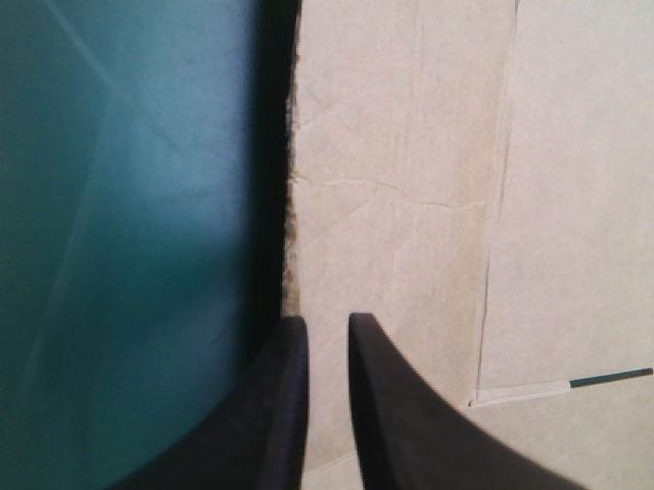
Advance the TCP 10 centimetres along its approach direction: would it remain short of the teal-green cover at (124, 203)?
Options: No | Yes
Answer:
No
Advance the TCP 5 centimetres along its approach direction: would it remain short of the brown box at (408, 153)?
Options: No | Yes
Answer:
Yes
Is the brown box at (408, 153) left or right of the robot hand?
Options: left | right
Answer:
right
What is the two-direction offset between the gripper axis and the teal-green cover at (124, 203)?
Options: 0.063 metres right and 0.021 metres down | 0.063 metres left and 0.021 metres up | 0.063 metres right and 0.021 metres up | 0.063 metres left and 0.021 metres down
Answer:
0.063 metres left and 0.021 metres up
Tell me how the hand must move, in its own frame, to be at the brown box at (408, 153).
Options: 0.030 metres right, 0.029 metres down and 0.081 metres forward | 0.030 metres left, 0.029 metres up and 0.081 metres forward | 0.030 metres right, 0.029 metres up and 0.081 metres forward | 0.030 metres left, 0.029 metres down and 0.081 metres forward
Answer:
0.030 metres right, 0.029 metres up and 0.081 metres forward
